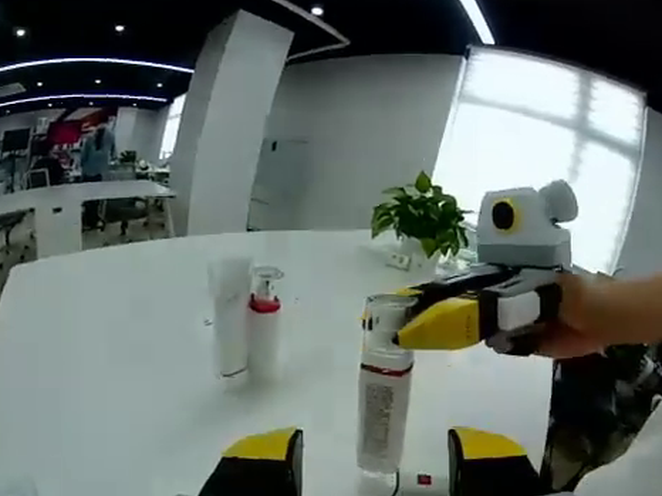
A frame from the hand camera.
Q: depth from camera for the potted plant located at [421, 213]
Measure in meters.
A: Roughly 1.054 m.
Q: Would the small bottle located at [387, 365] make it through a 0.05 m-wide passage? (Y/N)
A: Y.
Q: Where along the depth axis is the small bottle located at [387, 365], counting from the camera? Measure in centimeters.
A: Depth: 16.4 cm.
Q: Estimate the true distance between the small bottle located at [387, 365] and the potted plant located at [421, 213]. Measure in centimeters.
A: It's about 96.5 cm.
